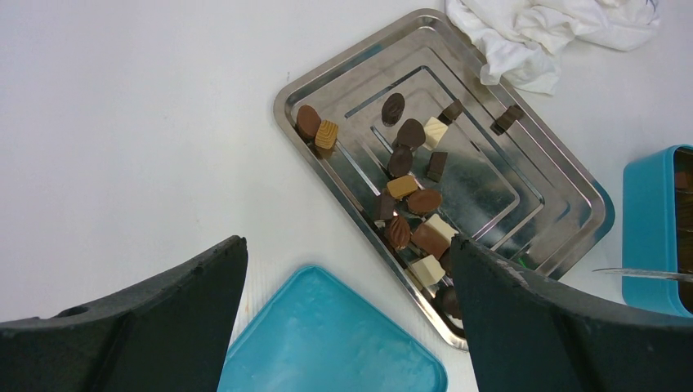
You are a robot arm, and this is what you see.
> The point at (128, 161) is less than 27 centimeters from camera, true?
No.
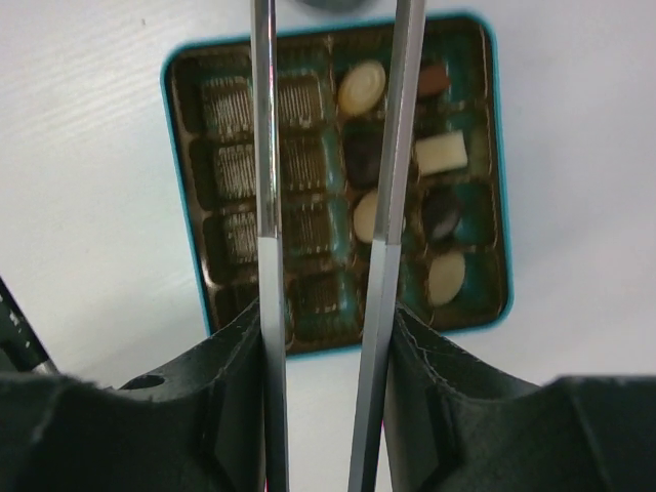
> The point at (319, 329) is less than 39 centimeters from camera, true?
Yes.
